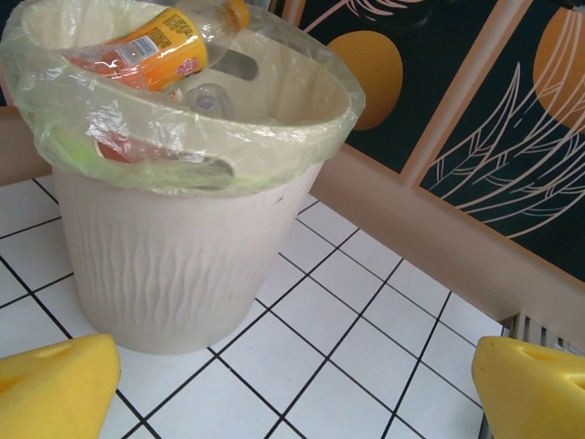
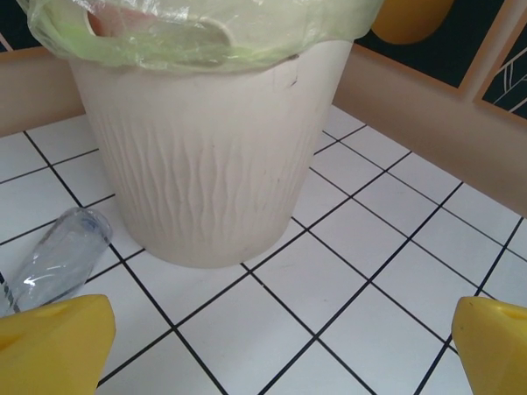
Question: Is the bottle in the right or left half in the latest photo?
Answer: left

